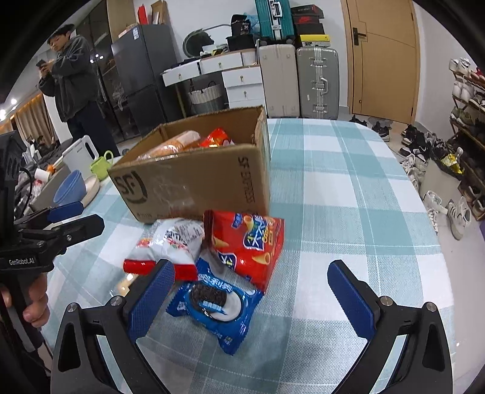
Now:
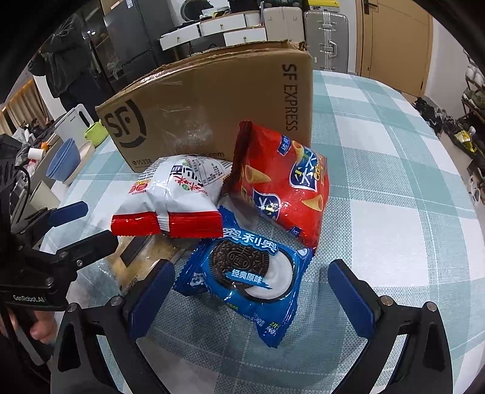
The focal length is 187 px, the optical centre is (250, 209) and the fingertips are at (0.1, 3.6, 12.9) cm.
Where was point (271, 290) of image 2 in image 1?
[226, 315]
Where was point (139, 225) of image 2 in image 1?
[143, 268]
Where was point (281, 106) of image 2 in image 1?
[240, 186]
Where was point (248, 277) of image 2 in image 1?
[213, 306]
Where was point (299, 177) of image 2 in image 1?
[250, 241]
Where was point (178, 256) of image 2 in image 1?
[170, 290]
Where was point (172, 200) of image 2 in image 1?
[166, 255]
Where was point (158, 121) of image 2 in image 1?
[155, 188]
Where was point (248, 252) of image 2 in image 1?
[214, 291]
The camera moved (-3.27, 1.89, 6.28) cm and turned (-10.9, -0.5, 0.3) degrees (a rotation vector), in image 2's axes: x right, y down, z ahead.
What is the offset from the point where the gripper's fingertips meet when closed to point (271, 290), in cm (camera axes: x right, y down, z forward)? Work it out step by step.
Match in image 1: (226, 315)
Lens distortion: too large to triangulate
Depth: about 10.5 cm
Right of the camera: about 1.2 cm
Down from the camera: about 4.9 cm
Offset = (right, down, depth) - fingertips = (1.2, 4.9, 10.5) - (0.1, 3.6, 12.9) = (1.1, 1.3, -2.4) cm
Between the fingers? maybe
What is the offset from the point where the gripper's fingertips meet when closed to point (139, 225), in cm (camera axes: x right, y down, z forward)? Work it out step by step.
Match in image 1: (143, 268)
Lens distortion: too large to triangulate
Depth: about 11.7 cm
Right of the camera: about -8.1 cm
Down from the camera: about 1.1 cm
Offset = (right, down, depth) - fingertips = (-8.1, 1.1, 11.7) - (0.1, 3.6, 12.9) = (-8.2, -2.5, -1.2) cm
Between the fingers? no
